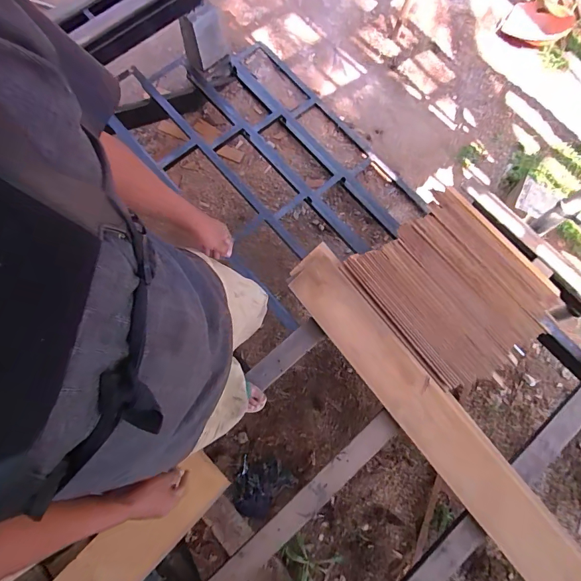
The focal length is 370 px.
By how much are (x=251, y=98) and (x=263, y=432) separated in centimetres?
221.4

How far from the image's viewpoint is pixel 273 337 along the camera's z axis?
2.324m

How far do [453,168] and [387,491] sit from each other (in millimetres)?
2094

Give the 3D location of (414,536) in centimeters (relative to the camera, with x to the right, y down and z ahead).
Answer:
(67.0, 133.2, 201.9)

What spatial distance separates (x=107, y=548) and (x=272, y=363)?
778 millimetres

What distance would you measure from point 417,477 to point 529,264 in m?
1.302

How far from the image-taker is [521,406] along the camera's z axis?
2205mm

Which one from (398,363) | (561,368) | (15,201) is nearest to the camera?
(15,201)

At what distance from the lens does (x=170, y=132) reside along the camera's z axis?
252.9 cm

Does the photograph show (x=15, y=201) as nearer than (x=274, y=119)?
Yes

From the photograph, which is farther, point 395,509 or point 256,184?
point 256,184

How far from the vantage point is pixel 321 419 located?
2.140 metres

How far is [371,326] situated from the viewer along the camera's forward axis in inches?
55.76

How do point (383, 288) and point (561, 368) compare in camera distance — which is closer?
point (383, 288)

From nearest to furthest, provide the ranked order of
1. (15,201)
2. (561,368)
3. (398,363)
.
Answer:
1. (15,201)
2. (398,363)
3. (561,368)

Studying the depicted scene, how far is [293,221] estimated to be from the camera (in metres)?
2.432

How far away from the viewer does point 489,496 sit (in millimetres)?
1217

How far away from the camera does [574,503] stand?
215.8 cm

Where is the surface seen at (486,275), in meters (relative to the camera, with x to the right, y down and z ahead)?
(0.778, -0.059, 1.479)

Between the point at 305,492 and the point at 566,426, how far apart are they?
1.025 meters

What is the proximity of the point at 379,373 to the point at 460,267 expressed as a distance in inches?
21.37

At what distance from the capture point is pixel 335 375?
7.253ft

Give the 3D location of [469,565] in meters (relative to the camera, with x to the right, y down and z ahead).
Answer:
(0.969, 1.490, 2.019)
